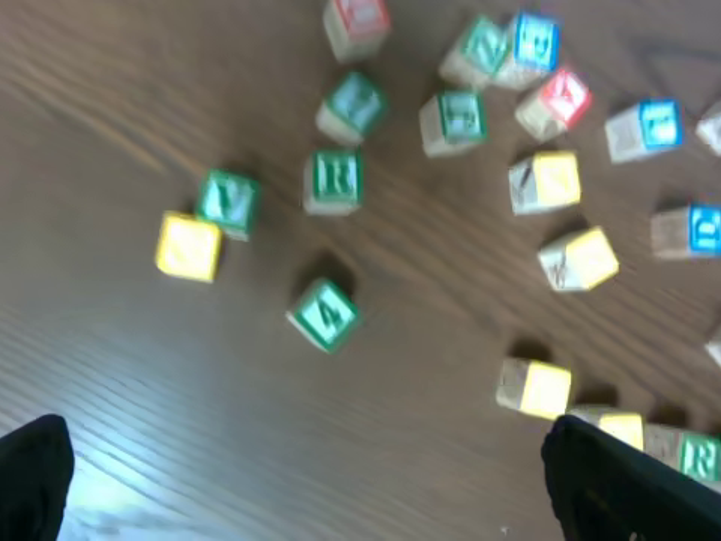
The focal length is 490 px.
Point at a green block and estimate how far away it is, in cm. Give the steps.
Position in the image: (229, 200)
Endpoints: (200, 196), (255, 211)
Apparent size = sqrt((255 - 200)^2 + (211 - 196)^2) = 57 px
Physical size ≈ 3.2 cm
Distance = focal length * physical size / apparent size = 490 * 3.2 / 57 = 27.5 cm
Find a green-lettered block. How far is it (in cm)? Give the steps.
Position in the image: (335, 167)
Endpoints: (334, 151), (334, 214)
Apparent size = 214 - 151 = 63 px
Physical size ≈ 3.7 cm
Distance = focal length * physical size / apparent size = 490 * 3.7 / 63 = 28.8 cm
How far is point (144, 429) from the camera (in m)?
0.288
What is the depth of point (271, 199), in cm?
30.9
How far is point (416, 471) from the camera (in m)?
0.313
